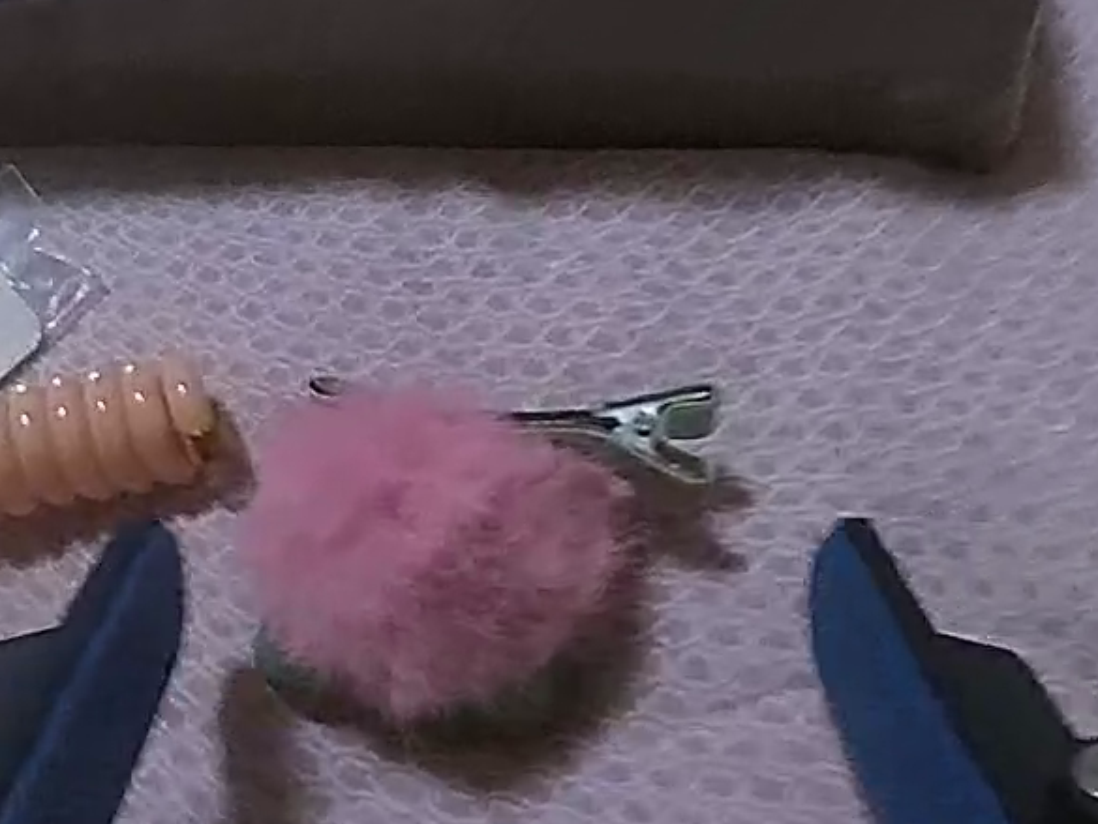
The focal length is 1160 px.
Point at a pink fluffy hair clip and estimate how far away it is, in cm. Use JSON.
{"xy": [438, 554], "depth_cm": 11.0}
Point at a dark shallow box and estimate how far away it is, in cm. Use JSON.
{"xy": [836, 45], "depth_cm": 14.8}
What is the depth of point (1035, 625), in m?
0.12
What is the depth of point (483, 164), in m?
0.17
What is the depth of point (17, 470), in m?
0.14
